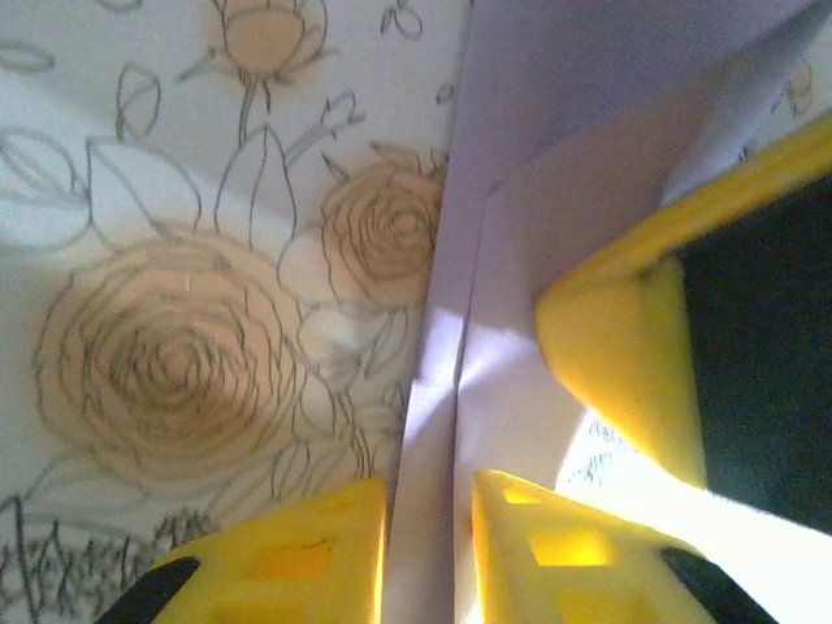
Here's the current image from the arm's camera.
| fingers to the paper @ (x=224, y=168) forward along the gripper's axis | 1.3 cm. |
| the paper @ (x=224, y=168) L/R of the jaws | Left. |
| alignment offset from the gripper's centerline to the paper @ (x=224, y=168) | 3.3 cm left; 5.7 cm up. |
